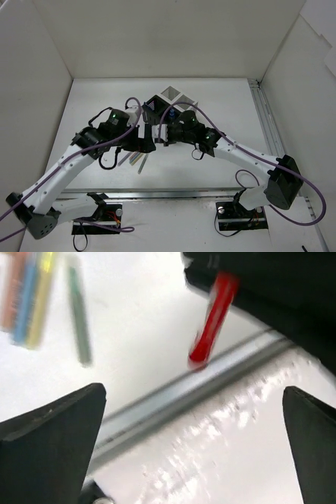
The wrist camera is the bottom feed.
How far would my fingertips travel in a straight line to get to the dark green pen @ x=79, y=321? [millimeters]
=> 220 mm
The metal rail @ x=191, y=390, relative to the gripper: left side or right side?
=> left
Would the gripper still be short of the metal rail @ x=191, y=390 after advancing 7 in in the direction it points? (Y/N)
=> N
